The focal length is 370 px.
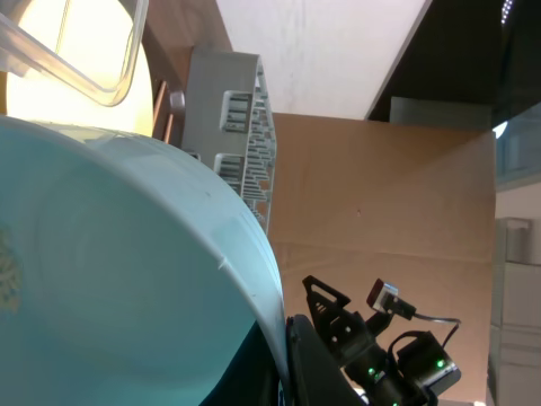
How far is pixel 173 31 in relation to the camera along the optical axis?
0.465m

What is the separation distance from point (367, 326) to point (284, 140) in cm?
78.6

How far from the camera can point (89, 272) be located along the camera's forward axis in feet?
0.468

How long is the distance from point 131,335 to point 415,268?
1.061 metres

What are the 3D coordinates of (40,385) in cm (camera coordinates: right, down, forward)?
(-8.1, 6.4, 12.9)

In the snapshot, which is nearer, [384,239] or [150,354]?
[150,354]

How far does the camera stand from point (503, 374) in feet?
6.816

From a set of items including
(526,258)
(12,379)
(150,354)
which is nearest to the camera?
(12,379)

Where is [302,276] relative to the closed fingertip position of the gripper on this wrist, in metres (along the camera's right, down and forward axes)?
(0.098, 0.191, 1.021)

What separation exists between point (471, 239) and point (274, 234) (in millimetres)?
591

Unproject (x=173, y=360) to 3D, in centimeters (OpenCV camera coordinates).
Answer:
(-4.0, 6.4, 15.0)

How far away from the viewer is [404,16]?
64.4 cm

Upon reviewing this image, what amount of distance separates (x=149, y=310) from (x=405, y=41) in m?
0.760

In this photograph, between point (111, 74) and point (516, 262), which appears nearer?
point (111, 74)

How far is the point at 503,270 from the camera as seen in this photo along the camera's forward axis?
2.149 meters

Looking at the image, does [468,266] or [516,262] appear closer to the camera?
[468,266]

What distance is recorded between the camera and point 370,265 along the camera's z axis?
109.7cm

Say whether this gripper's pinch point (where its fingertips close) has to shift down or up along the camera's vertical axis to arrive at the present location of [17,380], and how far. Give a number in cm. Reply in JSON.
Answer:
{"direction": "down", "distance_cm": 2.7}

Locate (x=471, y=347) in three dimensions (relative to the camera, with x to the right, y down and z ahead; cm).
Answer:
(58.1, 41.8, 103.6)

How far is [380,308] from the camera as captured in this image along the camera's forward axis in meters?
0.500

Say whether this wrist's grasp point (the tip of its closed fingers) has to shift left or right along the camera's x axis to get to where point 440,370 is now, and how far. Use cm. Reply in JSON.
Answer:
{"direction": "right", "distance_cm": 22.3}

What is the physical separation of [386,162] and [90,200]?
109.2 cm

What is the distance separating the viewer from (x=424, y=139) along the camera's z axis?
1.124 metres

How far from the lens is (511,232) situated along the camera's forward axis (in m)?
2.120

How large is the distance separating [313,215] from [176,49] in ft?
2.443

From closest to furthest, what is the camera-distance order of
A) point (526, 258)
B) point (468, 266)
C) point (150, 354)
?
point (150, 354)
point (468, 266)
point (526, 258)

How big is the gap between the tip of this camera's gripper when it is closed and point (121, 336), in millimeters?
85
